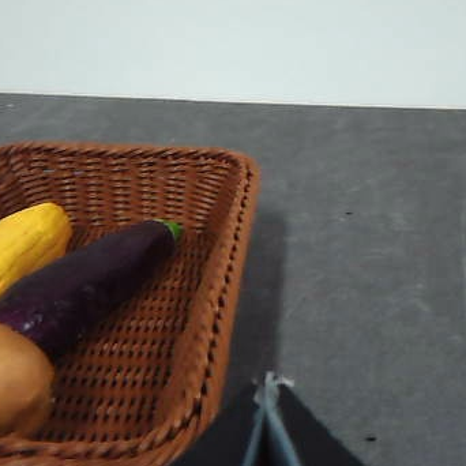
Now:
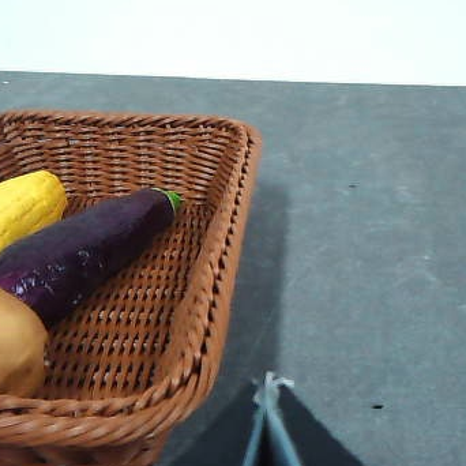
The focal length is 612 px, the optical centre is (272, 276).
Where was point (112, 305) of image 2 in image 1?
[115, 338]
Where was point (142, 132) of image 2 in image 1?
[144, 164]
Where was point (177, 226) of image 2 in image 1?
[178, 256]
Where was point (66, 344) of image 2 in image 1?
[70, 377]
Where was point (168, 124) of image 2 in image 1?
[170, 156]
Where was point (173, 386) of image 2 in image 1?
[175, 428]
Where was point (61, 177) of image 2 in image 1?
[66, 207]
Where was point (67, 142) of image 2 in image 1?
[71, 173]
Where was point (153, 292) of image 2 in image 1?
[154, 323]
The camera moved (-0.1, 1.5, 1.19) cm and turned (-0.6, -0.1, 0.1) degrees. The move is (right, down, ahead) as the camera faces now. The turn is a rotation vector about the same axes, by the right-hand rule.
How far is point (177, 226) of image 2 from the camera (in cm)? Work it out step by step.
In image 1: (178, 256)
Lens distortion: small
With the camera's turn undone = (178, 256) rotated by (0.6, 0.1, -0.1) degrees = (179, 250)
Parallax in y = 250 - 226 = 24 px
Pixels from centre = 250 - 276 = -26 px
Depth = (focal length * move down - pixels from centre * move ahead) / parallax = (612 * 1.5 - (-26) * 1.19) / 24 = (918 - (-30.94)) / 24 = 948.94 / 24 = 39.5 cm
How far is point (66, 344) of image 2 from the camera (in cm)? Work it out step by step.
In image 1: (70, 377)
Lens distortion: small
With the camera's turn undone = (70, 377) rotated by (0.6, 0.1, -0.1) degrees = (72, 371)
Parallax in y = 371 - 344 = 27 px
Pixels from centre = 371 - 276 = 95 px
Depth = (focal length * move down - pixels from centre * move ahead) / parallax = (612 * 1.5 - 95 * 1.19) / 27 = (918 - 113.05) / 27 = 804.95 / 27 = 29.8 cm
